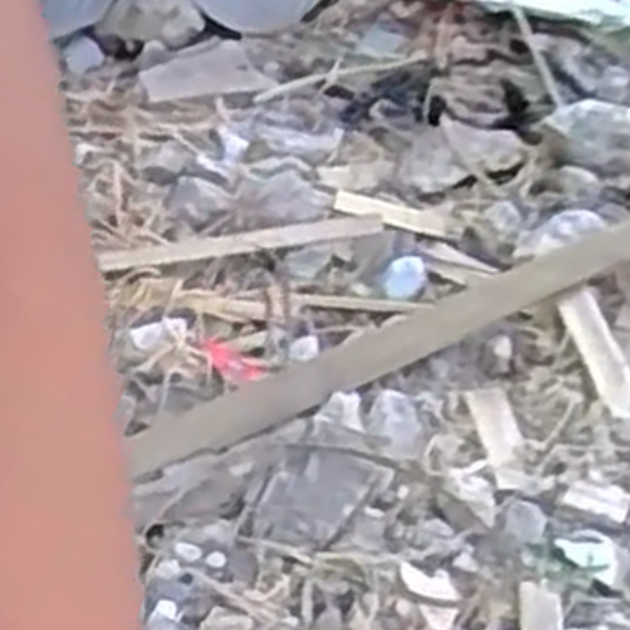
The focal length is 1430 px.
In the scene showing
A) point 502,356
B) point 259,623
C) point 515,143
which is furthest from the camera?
point 515,143

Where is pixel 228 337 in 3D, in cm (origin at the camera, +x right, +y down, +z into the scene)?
(-3.6, 0.9, 59.3)

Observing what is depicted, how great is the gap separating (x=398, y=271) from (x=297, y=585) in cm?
19.1

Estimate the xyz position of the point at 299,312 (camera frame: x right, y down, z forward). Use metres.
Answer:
(-0.007, -0.001, 0.611)

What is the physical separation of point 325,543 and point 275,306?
0.139 m

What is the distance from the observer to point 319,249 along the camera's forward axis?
2.116ft

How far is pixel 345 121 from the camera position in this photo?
0.757m

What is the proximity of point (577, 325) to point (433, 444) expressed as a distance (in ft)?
0.280

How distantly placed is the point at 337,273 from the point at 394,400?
10.1 centimetres

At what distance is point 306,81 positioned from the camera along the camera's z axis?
31.81 inches

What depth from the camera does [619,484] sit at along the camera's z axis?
0.528m

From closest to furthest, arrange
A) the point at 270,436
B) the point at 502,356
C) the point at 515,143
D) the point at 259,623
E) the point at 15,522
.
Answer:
the point at 15,522 < the point at 259,623 < the point at 270,436 < the point at 502,356 < the point at 515,143

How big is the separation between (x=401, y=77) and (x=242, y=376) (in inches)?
11.29

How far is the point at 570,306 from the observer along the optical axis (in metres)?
0.589

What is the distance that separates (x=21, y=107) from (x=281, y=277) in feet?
1.310

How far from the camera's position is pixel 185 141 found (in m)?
0.718

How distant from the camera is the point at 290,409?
555 millimetres

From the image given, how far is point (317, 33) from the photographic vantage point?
2.845ft

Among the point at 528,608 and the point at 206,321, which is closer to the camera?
the point at 528,608

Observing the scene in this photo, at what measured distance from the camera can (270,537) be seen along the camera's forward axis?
0.505 metres

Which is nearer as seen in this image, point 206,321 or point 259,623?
point 259,623

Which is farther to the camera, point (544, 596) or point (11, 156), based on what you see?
point (544, 596)

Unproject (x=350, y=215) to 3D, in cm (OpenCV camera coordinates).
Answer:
(1.6, -4.6, 66.4)
